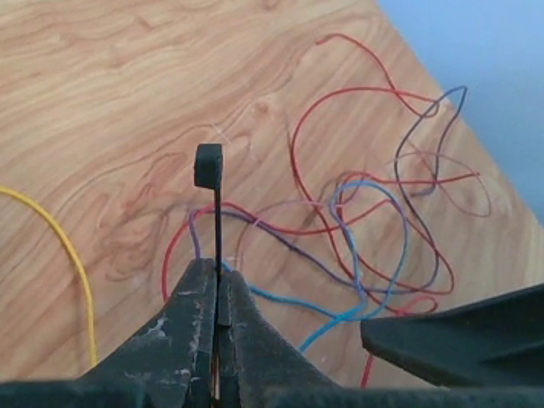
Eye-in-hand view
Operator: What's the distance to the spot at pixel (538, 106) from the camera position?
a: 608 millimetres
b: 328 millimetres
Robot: a
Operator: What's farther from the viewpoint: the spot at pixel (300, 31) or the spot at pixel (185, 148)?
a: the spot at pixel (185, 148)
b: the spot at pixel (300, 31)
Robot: b
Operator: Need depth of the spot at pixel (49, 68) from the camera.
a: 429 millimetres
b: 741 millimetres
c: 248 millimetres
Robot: c
